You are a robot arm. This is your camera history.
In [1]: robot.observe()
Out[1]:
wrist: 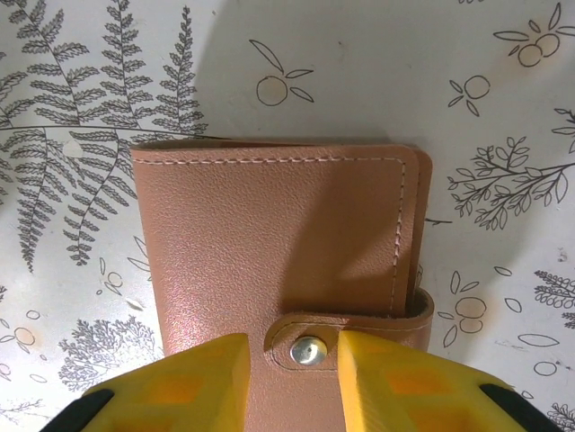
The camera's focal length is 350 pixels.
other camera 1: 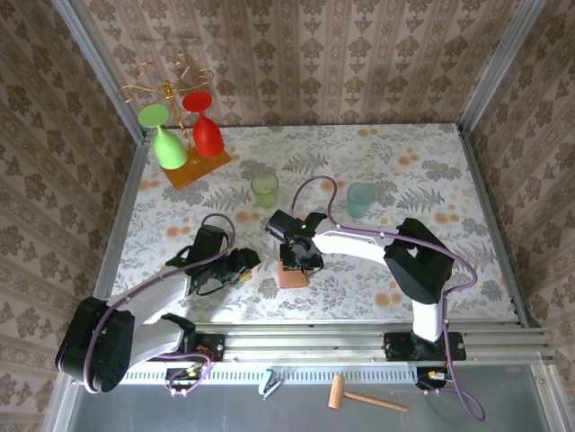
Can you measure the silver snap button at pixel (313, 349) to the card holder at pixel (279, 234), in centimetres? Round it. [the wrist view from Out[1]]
3 centimeters.

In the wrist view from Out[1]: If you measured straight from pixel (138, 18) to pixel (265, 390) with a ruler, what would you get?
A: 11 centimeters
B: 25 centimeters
A: 11 centimeters

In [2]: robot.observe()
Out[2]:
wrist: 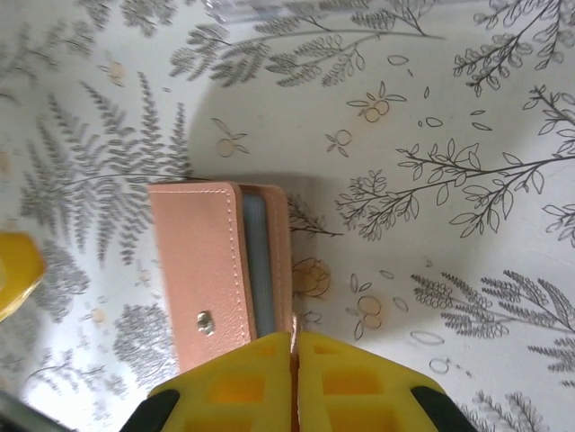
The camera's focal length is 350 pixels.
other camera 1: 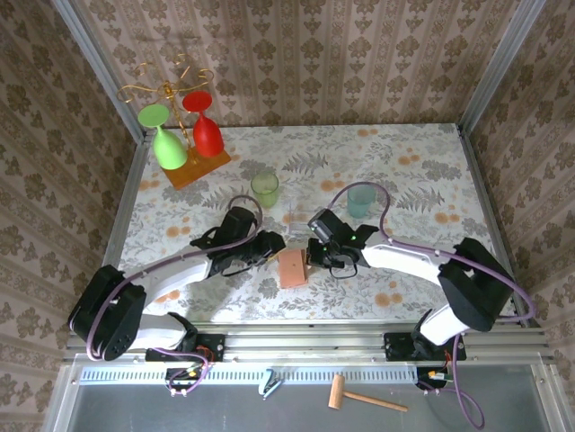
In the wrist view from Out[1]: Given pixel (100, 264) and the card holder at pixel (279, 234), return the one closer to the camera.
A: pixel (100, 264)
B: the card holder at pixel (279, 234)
B: the card holder at pixel (279, 234)

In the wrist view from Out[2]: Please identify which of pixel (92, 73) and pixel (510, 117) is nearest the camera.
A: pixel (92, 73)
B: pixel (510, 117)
B: pixel (510, 117)

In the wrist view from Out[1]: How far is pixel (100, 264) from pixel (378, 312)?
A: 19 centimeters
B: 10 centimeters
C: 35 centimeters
B: 10 centimeters

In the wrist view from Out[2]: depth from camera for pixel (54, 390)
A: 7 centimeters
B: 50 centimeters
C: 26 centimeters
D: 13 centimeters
C: 26 centimeters

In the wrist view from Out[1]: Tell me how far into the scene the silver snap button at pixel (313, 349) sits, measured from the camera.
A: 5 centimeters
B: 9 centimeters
B: 9 centimeters

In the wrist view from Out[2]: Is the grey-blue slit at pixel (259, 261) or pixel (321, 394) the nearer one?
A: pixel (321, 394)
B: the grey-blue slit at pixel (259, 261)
A: pixel (321, 394)

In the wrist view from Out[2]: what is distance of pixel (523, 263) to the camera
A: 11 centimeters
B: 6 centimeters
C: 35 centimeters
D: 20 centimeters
A: 11 centimeters

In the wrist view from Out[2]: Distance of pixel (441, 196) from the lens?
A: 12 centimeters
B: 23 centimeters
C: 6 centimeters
A: 12 centimeters

